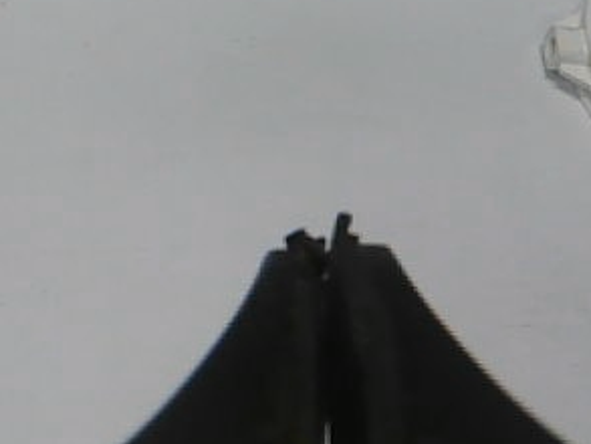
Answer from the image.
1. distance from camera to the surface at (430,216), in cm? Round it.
I'd say 36 cm.
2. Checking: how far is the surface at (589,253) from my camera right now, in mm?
The depth is 363 mm.
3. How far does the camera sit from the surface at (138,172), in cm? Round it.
Looks like 35 cm.
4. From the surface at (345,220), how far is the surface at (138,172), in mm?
75 mm or so.
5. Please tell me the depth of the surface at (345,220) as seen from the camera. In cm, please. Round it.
The depth is 35 cm.
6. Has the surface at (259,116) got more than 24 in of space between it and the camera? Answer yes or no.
no
